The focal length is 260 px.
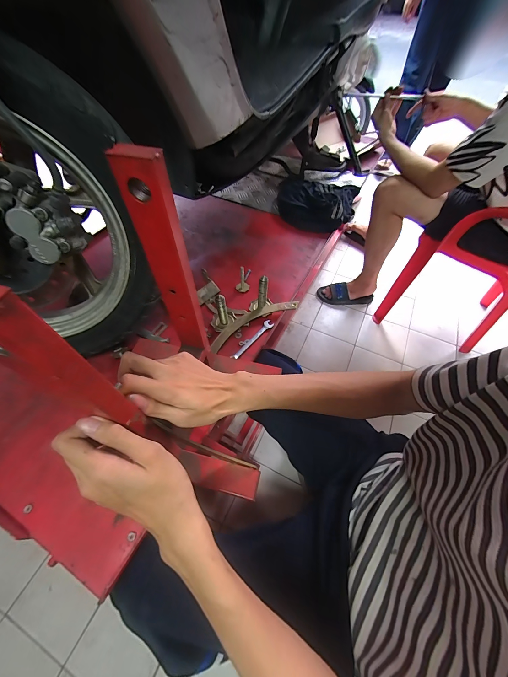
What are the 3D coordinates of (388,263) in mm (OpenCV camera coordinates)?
(677, -380, 1333)

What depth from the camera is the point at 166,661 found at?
36.1cm

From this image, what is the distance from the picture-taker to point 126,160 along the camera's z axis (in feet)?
0.669

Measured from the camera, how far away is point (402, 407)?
14.52 inches

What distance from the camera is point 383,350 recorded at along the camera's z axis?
3.808 ft

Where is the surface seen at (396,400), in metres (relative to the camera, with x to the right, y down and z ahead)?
(0.196, 0.085, 0.364)

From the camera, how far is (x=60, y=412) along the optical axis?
47.4cm

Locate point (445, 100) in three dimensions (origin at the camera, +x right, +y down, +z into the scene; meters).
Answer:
(0.601, -0.748, 0.832)

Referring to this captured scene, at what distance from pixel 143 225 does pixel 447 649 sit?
47.9 cm

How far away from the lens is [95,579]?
347 mm

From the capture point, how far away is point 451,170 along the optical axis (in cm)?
71.4

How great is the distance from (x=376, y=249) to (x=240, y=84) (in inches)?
34.15

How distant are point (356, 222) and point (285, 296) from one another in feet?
4.521

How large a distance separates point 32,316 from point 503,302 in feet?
4.445

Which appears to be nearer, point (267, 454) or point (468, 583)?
point (468, 583)

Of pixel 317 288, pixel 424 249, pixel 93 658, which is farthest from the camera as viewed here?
pixel 317 288

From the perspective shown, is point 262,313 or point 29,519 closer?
point 29,519

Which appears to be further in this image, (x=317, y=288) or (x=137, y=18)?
(x=317, y=288)

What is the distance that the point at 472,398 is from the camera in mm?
283

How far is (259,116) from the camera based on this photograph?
443 mm

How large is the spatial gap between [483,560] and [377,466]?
282mm

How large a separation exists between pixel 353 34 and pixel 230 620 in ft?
3.574

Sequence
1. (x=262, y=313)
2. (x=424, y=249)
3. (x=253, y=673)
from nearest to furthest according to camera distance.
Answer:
(x=253, y=673)
(x=262, y=313)
(x=424, y=249)
